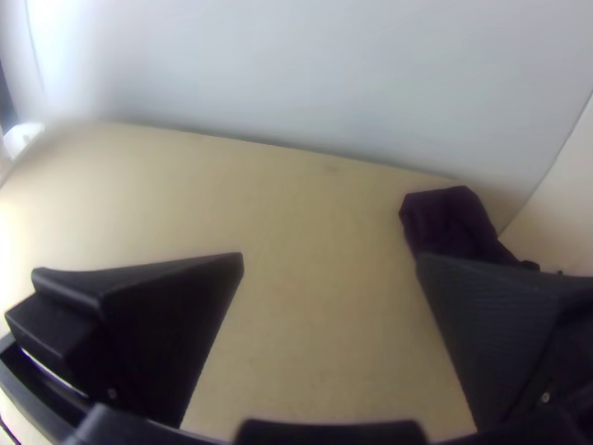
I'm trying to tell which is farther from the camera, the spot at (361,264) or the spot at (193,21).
the spot at (193,21)
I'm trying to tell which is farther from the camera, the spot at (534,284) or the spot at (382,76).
the spot at (382,76)
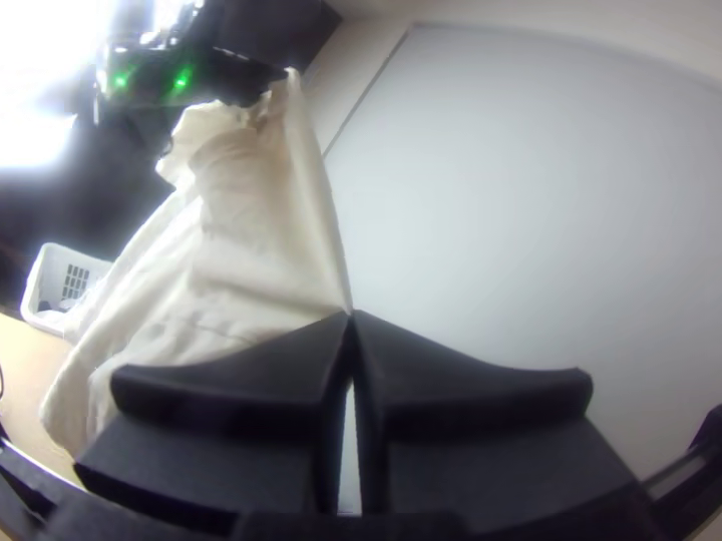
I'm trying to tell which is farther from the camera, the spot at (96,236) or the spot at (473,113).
the spot at (96,236)
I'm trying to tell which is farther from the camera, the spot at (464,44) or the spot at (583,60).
the spot at (464,44)
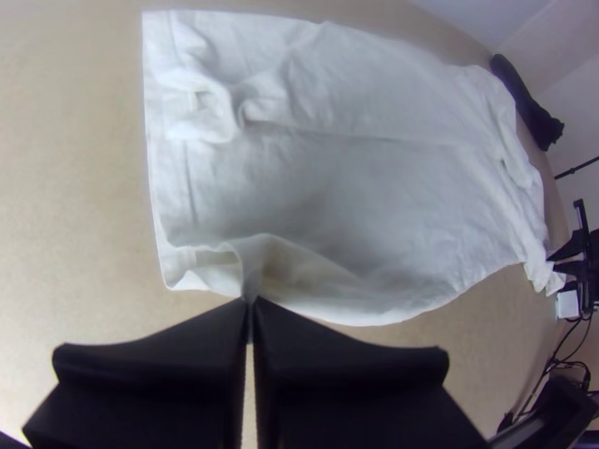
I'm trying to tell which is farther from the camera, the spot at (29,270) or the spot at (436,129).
the spot at (436,129)
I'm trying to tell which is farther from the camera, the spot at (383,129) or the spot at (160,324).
the spot at (383,129)
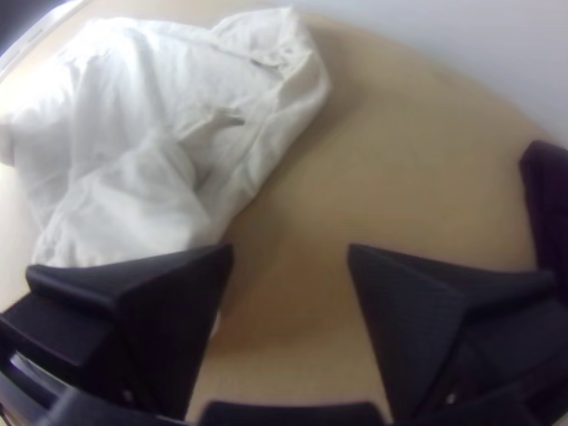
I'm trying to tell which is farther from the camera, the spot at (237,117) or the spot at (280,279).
the spot at (237,117)
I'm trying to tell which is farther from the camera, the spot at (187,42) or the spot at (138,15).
the spot at (138,15)
